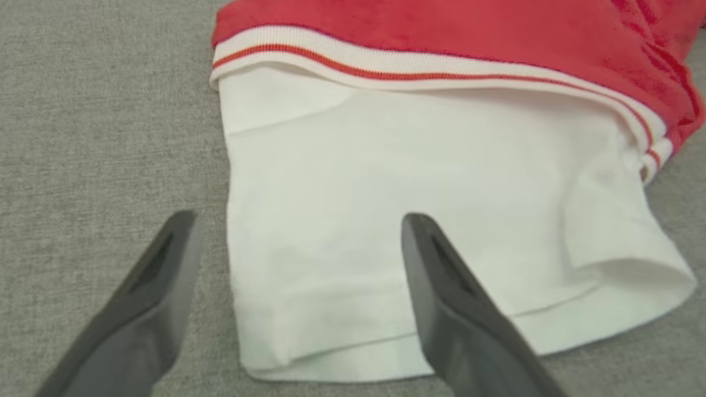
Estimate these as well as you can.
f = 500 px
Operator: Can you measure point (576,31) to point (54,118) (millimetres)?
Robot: 188 mm
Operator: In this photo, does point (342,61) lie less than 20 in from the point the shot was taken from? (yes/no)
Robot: yes
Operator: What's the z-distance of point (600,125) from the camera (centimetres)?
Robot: 16.5 cm
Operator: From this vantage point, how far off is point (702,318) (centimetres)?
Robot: 15.1 cm
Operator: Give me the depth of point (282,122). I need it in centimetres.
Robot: 16.6 cm
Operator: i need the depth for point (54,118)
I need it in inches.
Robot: 6.5 in
